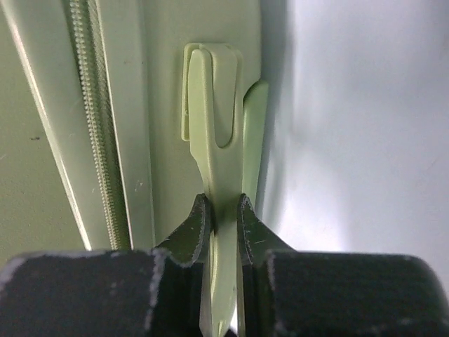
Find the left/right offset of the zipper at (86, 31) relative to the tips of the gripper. left by 2.3 inches
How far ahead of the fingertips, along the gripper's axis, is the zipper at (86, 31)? 1.4 inches
